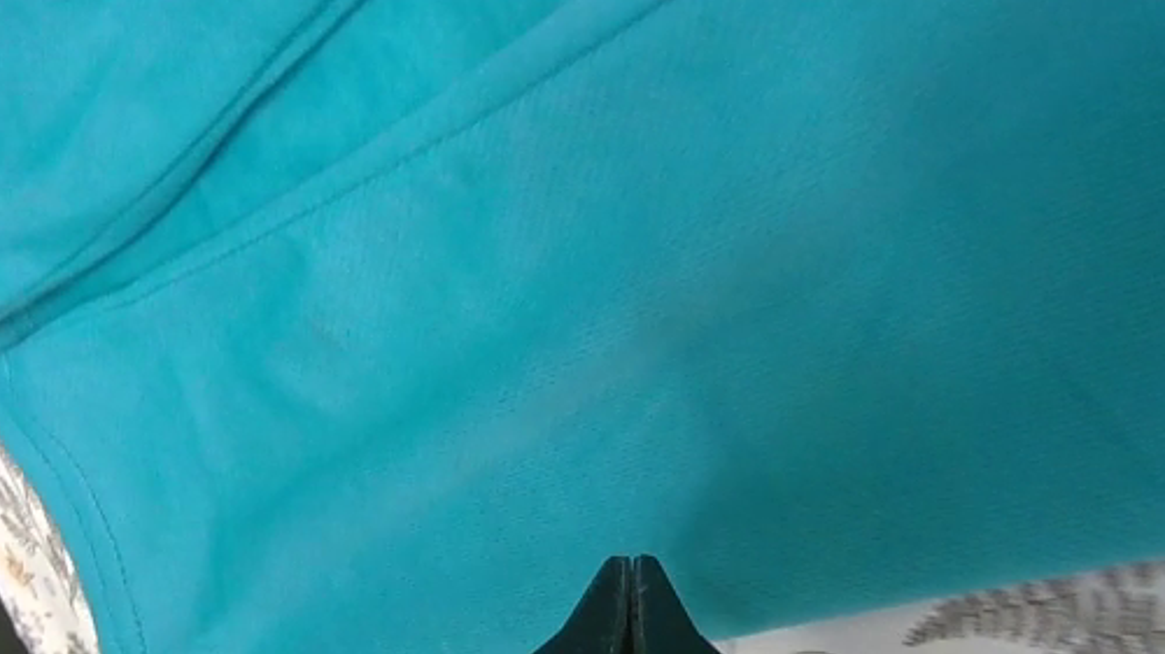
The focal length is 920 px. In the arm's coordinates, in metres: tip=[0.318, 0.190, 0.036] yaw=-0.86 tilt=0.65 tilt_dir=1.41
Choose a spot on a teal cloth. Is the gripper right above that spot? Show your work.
Teal cloth: at (828, 250)
Spot straight below the gripper: (676, 531)
Offset right in the picture ≈ 0.025 m
Offset up in the picture ≈ 0.052 m
Picture right, in the arm's axes = (cos(yaw), sin(yaw)) = (cos(-0.86), sin(-0.86)) = (0.652, -0.758)
Picture up, in the arm's axes = (-sin(yaw), cos(yaw)) = (0.758, 0.652)
Move = offset right * picture right + offset up * picture up = 0.025 * (0.652, -0.758) + 0.052 * (0.758, 0.652) = (0.056, 0.015) m
Goal = tip + move = (0.318, 0.190) + (0.056, 0.015) = (0.374, 0.205) m
Distance to move = sqrt(0.056^2 + 0.015^2) = 0.058 m
Lined up (within 0.02 m)? 0.058 >= 0.02, so no
